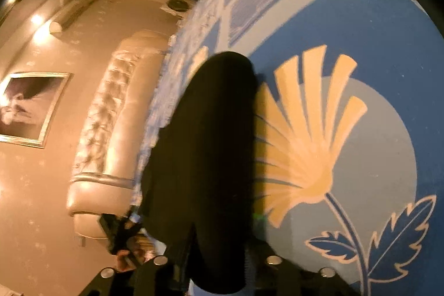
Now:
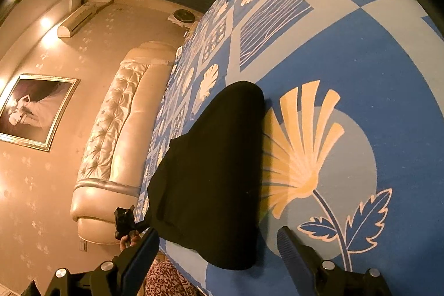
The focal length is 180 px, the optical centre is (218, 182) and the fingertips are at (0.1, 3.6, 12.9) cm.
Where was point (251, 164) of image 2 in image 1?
[241, 154]
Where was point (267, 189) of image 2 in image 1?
[262, 187]
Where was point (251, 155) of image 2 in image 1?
[241, 143]
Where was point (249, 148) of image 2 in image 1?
[235, 133]
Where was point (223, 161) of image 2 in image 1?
[201, 151]
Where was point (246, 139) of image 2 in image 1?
[230, 121]
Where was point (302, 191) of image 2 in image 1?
[310, 193]
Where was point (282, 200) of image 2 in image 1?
[282, 203]
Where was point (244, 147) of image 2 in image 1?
[228, 132]
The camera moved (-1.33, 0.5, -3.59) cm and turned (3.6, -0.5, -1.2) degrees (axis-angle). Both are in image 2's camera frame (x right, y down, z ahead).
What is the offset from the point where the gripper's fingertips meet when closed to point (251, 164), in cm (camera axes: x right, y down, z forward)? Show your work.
Same point in image 1: (241, 154)
Lens distortion: small
Corrected for the turn = (241, 154) rotated by (-3.6, 0.5, 1.2) degrees = (243, 166)
Parallax in x = 243 − 251 = -8 px, too small to triangulate
Depth by eye ≈ 15.3 cm
Right of the camera = (x − centre x) × depth ÷ focal length = (251 − 218) × 15.3 ÷ 180 = 2.8 cm
Down from the camera = (y − centre y) × depth ÷ focal length = (164 − 182) × 15.3 ÷ 180 = -1.5 cm
Offset = (right, down, depth) − fingertips = (2.8, -1.5, 15.3) − (0.1, 3.6, 12.9) = (2.7, -5.1, 2.4) cm
Between the fingers? no
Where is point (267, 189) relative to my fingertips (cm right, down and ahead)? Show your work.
Same point in image 1: (262, 187)
Lens distortion: small
Corrected for the turn = (262, 187) rotated by (-3.6, 0.5, 1.2) degrees = (264, 199)
Parallax in y = 199 − 189 = 10 px
Pixels from centre = 199 − 182 = 17 px
Depth = (focal length × move down − pixels from centre × move ahead) ÷ parallax = (180 × 0.5 − 17 × (-3.59)) ÷ 10 = (90 − (-61.03)) ÷ 10 = 151.03 ÷ 10 = 15.1 cm
Right of the camera = (x − centre x) × depth ÷ focal length = (267 − 218) × 15.1 ÷ 180 = 4.1 cm
Down from the camera = (y − centre y) × depth ÷ focal length = (189 − 182) × 15.1 ÷ 180 = 0.6 cm
Offset = (right, down, depth) − fingertips = (4.1, 0.6, 15.1) − (0.1, 3.6, 12.9) = (4.0, -3.0, 2.2) cm
Between the fingers? no
